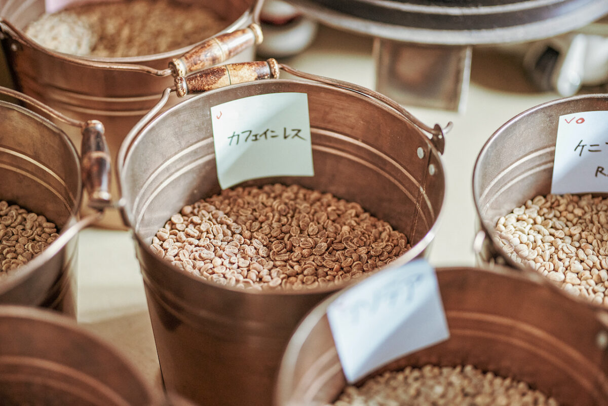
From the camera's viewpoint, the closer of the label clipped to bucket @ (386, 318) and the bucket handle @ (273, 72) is the label clipped to bucket.
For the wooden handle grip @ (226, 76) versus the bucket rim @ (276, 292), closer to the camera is the bucket rim.
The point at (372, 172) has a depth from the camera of 76.1 cm.
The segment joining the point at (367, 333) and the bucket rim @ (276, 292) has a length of 6.6 cm.
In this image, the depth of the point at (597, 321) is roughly 55.7 cm.
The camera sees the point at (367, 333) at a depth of 57.7 cm.
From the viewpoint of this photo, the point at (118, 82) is 78.2 cm away.
